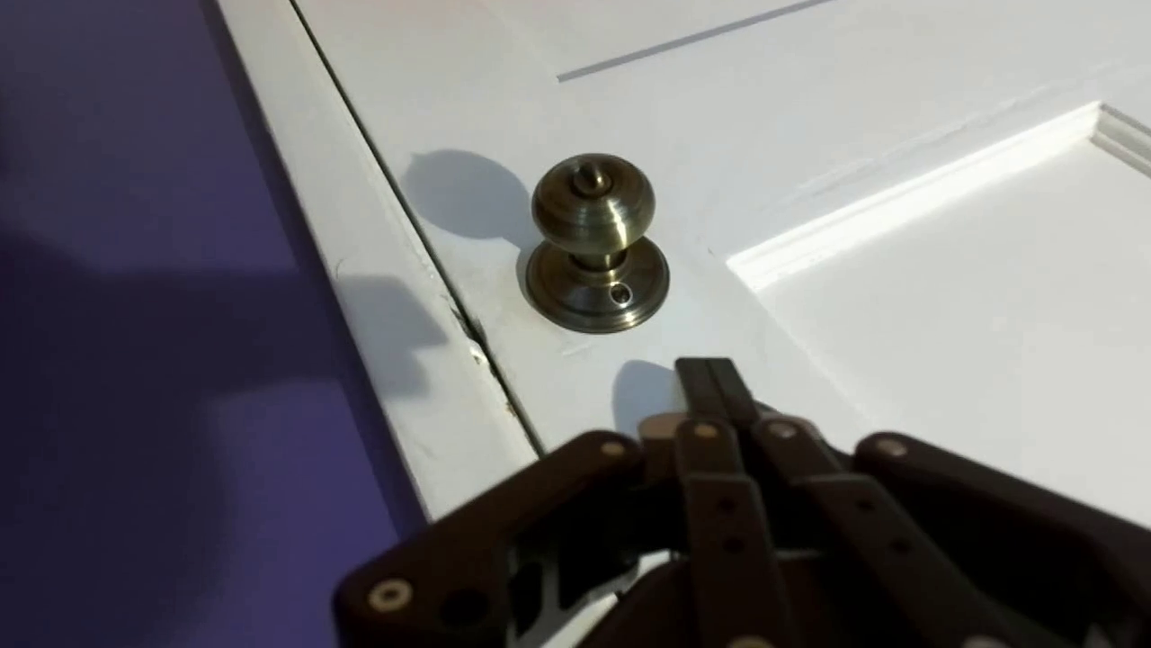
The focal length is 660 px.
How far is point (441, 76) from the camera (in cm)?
43.4
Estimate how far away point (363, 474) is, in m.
0.261
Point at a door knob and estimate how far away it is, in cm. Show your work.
Location: (597, 266)
Opposite edges: (597, 154), (597, 332)
Size in the image = 332 - 154 = 178 px
Physical size ≈ 7.8 cm
Distance from the camera = focal length × physical size / size in the image = 660 × 7.8 / 178 = 28.9 cm
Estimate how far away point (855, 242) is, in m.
0.358
